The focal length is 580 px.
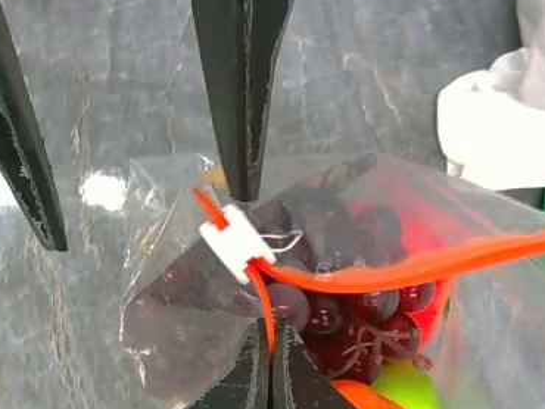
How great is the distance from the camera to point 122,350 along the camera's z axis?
333 mm

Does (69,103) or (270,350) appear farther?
(69,103)

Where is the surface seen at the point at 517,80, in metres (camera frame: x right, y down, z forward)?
(0.171, -0.086, 0.408)

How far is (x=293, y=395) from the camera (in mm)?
93

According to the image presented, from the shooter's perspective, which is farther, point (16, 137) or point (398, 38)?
point (398, 38)

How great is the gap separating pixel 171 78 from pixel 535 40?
227mm

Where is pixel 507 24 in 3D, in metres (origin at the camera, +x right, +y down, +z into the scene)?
(0.193, -0.147, 0.484)

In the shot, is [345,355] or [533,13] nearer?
[345,355]

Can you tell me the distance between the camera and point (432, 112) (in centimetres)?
44.1

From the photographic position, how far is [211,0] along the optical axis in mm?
133

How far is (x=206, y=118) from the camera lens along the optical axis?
38.1cm

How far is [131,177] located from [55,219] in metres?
0.227

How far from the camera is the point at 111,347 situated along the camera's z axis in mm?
332

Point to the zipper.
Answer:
(503, 252)

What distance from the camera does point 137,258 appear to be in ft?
1.141

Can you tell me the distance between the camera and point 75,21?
0.367m

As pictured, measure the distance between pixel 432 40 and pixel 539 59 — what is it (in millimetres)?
111

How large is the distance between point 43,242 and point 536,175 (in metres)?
0.397
